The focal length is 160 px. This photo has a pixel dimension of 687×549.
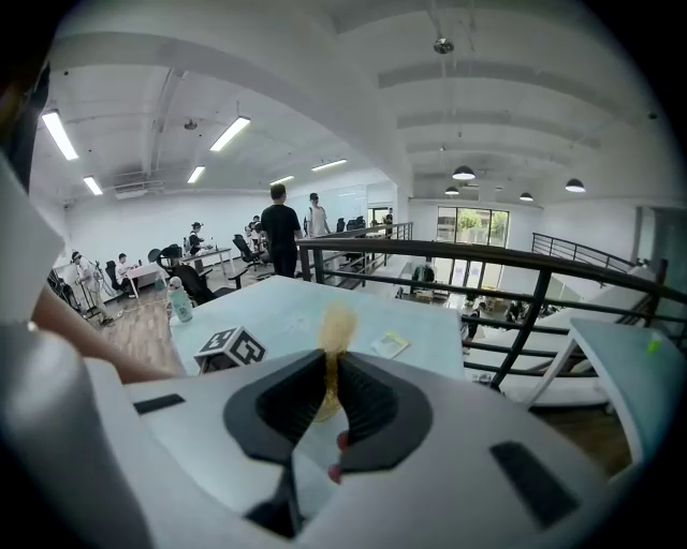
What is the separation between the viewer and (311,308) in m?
0.744

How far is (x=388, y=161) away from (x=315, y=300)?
132.45 inches

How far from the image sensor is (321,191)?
213.52 inches

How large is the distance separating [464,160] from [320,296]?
6.327 m

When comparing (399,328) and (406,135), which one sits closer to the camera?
(399,328)

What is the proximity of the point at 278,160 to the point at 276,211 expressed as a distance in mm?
3834

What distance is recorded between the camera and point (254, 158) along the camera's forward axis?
159.62 inches

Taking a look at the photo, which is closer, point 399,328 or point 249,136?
point 399,328

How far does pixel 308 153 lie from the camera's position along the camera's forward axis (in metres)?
4.256

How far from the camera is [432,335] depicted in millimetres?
497

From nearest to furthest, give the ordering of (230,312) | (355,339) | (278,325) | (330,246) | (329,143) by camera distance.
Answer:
(355,339) → (278,325) → (230,312) → (330,246) → (329,143)

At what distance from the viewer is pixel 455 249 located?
27.13 inches

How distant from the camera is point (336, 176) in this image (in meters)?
5.026

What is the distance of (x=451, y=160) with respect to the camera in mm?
3926

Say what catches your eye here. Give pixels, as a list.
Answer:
- black railing (505, 282)

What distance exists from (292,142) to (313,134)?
642mm

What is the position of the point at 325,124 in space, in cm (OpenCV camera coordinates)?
(-9.1, -151.6, 130.1)

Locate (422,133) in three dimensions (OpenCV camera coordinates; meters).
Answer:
(2.162, -3.492, 2.980)
